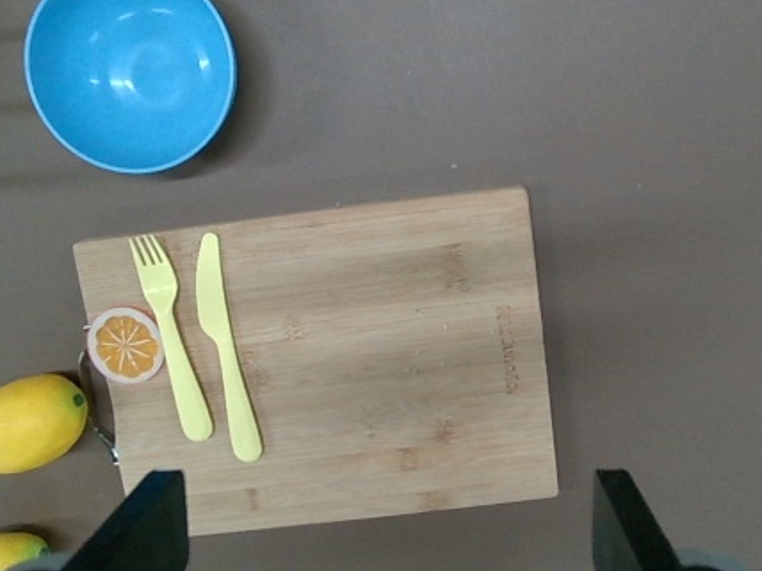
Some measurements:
Please give the three-axis offset from the jaws to the knife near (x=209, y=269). Answer: Left 15.3 cm / up 0.1 cm / forward 33.4 cm
How far is the orange slice from the end effector fingertips? Answer: ~40.4 cm
How far do the fingertips need to slide left or right to match up with the wooden cutting board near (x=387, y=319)? Answer: Left 2.5 cm
